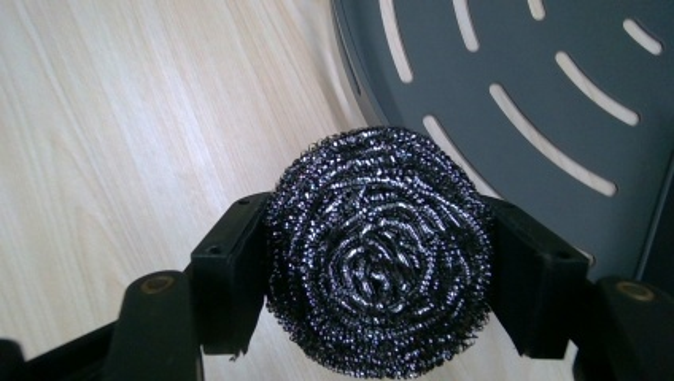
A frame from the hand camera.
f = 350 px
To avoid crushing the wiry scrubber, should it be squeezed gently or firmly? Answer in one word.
Gently
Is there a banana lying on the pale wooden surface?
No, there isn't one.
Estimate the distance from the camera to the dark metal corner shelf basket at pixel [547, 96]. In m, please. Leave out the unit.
0.187
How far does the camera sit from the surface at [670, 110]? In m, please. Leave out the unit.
0.184
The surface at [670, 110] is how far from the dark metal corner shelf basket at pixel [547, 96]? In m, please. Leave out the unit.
0.065
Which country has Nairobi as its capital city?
Nairobi is the capital of Kenya.
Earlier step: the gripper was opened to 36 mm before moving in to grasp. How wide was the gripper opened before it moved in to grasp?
36 mm
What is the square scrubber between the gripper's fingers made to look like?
It's not square; it's a round, shiny coil.
